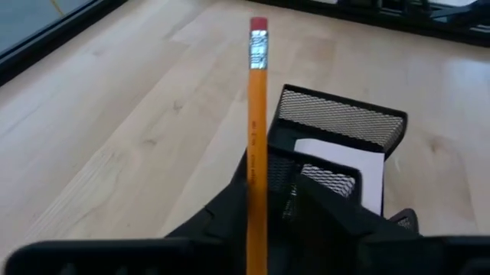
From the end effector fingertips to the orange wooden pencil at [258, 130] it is 2.7 centimeters.
